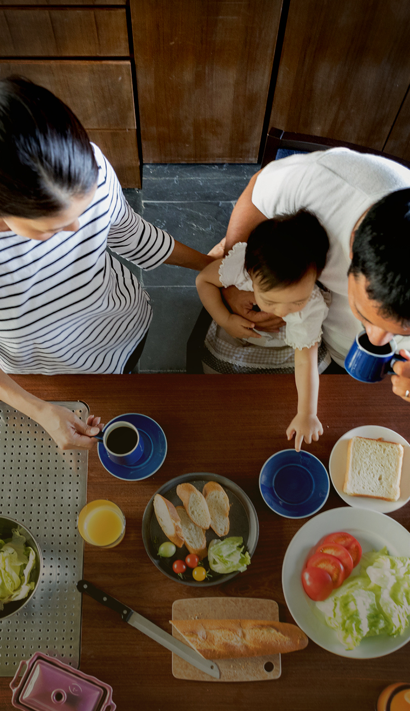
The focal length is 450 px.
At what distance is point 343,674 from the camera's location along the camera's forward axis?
940 millimetres

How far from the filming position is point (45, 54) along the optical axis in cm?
211

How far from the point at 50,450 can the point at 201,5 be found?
2027 mm

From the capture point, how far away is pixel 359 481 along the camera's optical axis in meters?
1.10

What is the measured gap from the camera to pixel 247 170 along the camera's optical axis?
2842 mm

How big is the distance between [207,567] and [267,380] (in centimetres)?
48

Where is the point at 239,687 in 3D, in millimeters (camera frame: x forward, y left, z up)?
(930, -71, -683)

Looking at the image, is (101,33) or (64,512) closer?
(64,512)

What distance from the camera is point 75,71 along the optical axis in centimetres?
216

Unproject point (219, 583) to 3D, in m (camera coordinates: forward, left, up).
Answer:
(1.00, -0.03, -0.50)

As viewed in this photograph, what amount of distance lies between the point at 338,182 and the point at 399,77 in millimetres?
1621

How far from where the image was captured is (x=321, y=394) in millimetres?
1213

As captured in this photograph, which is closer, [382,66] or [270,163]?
[270,163]

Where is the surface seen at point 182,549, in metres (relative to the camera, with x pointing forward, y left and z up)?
(1.05, 0.05, -0.45)

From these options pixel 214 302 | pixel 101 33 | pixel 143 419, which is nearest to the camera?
pixel 143 419

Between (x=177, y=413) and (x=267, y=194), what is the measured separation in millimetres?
656

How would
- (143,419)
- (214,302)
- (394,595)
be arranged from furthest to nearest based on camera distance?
(214,302) → (143,419) → (394,595)

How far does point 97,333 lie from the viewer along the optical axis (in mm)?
1359

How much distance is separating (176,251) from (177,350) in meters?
0.96

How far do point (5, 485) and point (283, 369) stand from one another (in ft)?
2.99

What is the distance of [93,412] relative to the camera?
3.85 ft

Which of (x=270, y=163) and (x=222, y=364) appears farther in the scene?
(x=222, y=364)

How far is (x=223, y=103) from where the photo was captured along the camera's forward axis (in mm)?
2463
